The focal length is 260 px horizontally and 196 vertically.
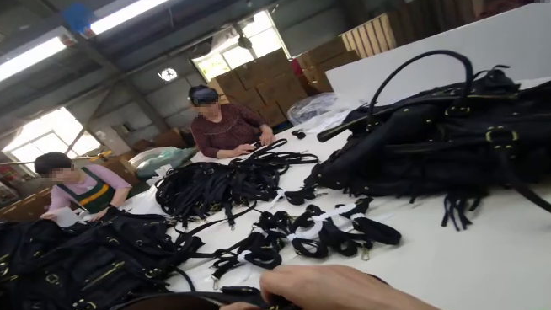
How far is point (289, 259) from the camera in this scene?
0.540m

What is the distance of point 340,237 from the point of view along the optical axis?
0.552 metres

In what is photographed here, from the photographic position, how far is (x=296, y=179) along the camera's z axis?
1009 mm

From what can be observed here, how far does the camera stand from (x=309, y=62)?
520.2cm

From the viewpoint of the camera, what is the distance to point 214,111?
1704mm

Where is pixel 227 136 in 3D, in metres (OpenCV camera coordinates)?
(-0.331, -0.162, 1.807)

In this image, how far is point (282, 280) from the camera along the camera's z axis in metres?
0.222

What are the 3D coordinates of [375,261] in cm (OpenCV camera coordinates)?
(17.3, 25.2, 48.9)

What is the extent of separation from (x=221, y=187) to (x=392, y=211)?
589 millimetres

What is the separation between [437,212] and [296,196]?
0.338 metres

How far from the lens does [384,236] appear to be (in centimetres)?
54.2

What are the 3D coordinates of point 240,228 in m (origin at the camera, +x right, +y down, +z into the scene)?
(-0.103, 0.298, 0.766)

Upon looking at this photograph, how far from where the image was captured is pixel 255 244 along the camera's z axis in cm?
61.2

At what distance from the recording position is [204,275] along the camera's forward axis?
56.4cm
